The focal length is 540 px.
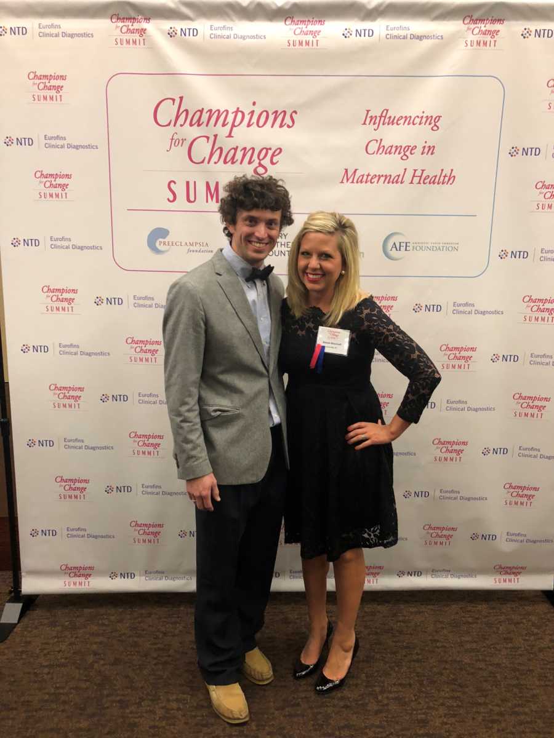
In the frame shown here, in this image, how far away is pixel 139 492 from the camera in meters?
2.47

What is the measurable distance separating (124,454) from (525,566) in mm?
1957

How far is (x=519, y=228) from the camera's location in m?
2.27

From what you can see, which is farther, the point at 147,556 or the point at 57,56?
the point at 147,556

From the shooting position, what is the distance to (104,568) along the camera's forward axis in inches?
99.7

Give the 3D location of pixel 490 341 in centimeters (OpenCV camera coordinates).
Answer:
(94, -12, 236)

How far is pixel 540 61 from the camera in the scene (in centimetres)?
216

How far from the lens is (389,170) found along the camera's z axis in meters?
2.22

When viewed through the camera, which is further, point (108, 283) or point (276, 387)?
point (108, 283)

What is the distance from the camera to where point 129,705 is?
1911 millimetres

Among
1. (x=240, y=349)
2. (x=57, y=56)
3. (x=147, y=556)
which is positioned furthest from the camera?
(x=147, y=556)

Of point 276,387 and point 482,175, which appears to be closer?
point 276,387

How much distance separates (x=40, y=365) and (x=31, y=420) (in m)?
0.26

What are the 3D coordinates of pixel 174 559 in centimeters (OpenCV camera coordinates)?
(-48, 90, 253)

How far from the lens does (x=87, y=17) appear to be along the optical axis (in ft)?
6.95

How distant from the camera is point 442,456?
2455mm

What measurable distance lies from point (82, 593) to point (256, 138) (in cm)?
223

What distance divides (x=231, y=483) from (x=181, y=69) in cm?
163

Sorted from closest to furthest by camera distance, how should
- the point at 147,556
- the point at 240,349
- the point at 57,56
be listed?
the point at 240,349
the point at 57,56
the point at 147,556

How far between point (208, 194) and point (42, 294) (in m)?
0.83

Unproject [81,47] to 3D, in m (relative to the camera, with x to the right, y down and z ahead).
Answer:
(-0.77, -1.28, 2.13)

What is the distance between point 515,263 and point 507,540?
4.21ft

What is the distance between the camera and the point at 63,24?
212 cm
